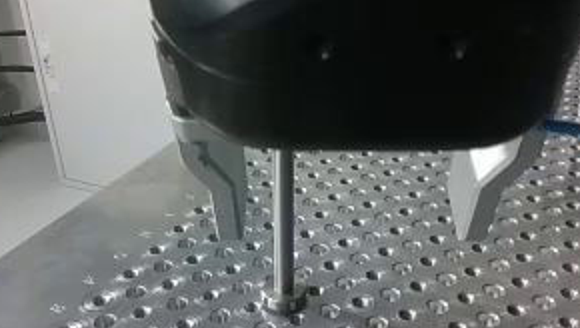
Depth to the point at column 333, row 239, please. 11.6in
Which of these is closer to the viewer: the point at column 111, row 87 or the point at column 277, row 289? the point at column 277, row 289
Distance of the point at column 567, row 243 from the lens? 11.5in
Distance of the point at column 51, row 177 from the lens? 71.1in
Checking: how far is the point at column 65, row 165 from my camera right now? 67.8in
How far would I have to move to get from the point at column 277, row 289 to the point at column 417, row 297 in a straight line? 2.4in
